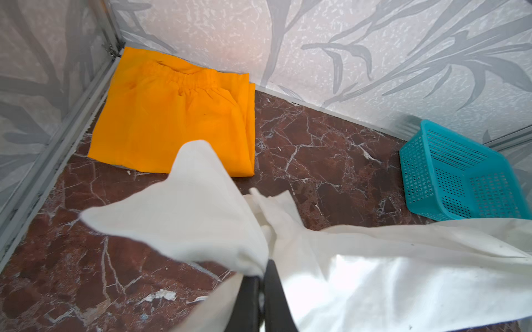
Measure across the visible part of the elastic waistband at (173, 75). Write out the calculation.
True size ≈ 15.6 cm
Edges: (142, 71), (217, 81)
Size in the image = √((217 − 142)² + (81 − 71)²) = 76 px
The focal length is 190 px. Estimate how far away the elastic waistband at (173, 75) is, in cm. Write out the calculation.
Depth = focal length × true size / size in the image = 190 × 15.6 / 76 = 39.0 cm
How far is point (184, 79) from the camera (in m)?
0.419
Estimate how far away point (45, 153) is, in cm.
37.0
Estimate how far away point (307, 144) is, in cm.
50.9
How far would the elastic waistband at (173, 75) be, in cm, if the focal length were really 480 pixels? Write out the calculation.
Depth = focal length × true size / size in the image = 480 × 15.6 / 76 = 98.5 cm
